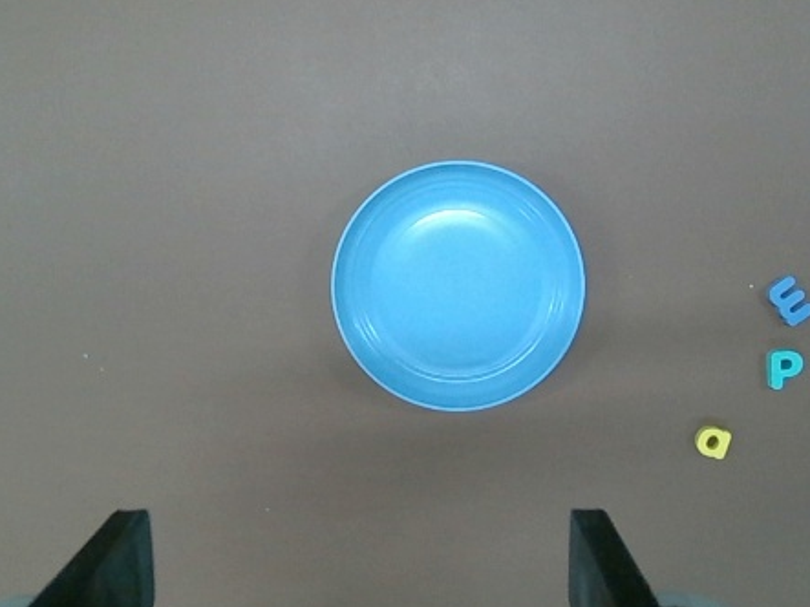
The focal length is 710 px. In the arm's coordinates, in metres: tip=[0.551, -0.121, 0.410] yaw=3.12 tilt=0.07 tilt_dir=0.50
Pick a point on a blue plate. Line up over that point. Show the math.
Blue plate: at (459, 286)
Where the gripper would land: (426, 273)
Gap right in the image ≈ 0.026 m
Gap up in the image ≈ -0.010 m
Image right, in the arm's axes = (cos(yaw), sin(yaw)) = (cos(3.12), sin(3.12)) = (-1.000, 0.022)
Image up, in the arm's axes = (-sin(yaw), cos(yaw)) = (-0.022, -1.000)
Move = gap right × image right + gap up × image up = 0.026 × (-1.000, 0.022) + (-0.010) × (-0.022, -1.000) = (-0.026, 0.011) m
Goal = tip + move = (0.551, -0.121) + (-0.026, 0.011) = (0.525, -0.110) m
Distance to move = √((-0.026)² + 0.011²) = 0.028 m
Already lined up (within 0.02 m)? 0.028 ≥ 0.02, so no
